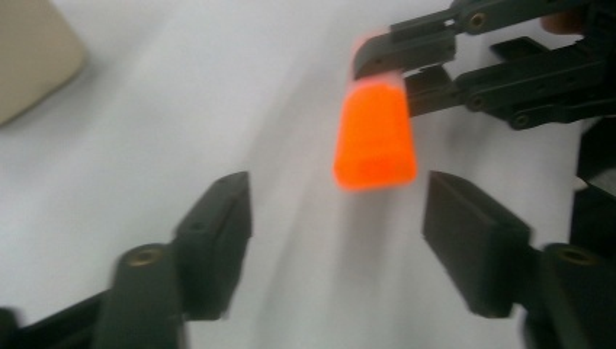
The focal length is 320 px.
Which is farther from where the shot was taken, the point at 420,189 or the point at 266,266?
the point at 420,189

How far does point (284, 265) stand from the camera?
0.529 feet

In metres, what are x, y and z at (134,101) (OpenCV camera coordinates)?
(-0.103, -0.044, 0.187)

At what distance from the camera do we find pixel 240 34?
0.212 m

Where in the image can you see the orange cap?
[377,134]

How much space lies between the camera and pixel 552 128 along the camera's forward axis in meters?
0.208

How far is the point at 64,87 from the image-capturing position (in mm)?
186

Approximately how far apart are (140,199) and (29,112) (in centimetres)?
8.6

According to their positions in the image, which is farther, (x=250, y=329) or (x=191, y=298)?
(x=250, y=329)

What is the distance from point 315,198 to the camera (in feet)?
0.576

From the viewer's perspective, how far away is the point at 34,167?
0.168 m

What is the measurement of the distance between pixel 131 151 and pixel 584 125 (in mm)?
303

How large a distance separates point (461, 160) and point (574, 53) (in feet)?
0.254

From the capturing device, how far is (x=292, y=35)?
0.709 ft

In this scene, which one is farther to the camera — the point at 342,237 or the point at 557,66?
the point at 342,237

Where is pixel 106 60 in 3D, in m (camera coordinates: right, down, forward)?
(-0.126, -0.071, 0.196)

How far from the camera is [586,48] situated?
0.423ft

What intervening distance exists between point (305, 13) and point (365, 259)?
0.568 ft
